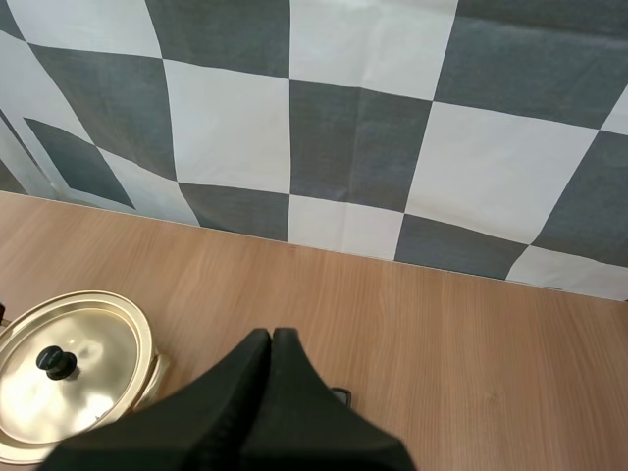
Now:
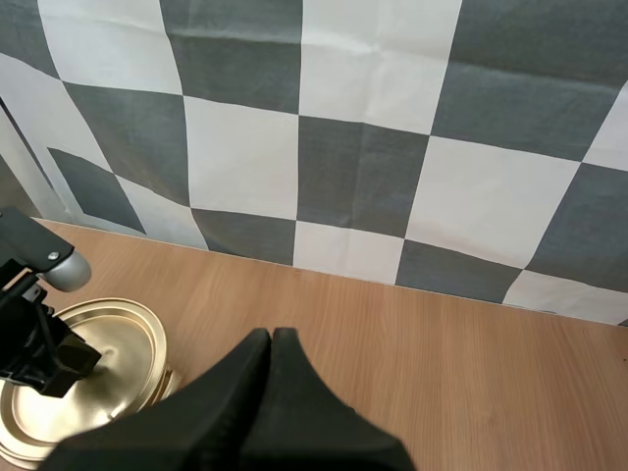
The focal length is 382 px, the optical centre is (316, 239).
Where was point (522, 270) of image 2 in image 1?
[528, 246]
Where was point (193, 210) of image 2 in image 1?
[181, 184]
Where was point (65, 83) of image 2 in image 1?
[31, 46]
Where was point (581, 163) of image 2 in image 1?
[599, 131]
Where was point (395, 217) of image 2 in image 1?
[395, 190]
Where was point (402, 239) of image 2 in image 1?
[402, 214]
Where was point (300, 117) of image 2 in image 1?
[291, 82]
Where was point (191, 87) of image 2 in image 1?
[171, 50]
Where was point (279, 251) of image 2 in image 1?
[272, 227]
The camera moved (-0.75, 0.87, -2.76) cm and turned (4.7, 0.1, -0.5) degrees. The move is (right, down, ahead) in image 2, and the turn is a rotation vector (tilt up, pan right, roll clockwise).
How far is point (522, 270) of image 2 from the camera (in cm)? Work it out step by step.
Same point in image 1: (528, 246)
Lens distortion: small
Without the rotation = (528, 246) rotated by (-4.7, -0.1, 0.5) degrees = (528, 279)
Shift in y = 279 − 270 = 9 px, too small to triangulate
Depth by eye ≈ 49.2 cm
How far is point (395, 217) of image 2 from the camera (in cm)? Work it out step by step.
Same point in image 1: (395, 190)
Lens distortion: small
Without the rotation = (395, 190) rotated by (-4.7, -0.1, 0.5) degrees = (394, 222)
Shift in y = 222 − 217 = 5 px, too small to triangulate
Depth by eye ≈ 50.2 cm
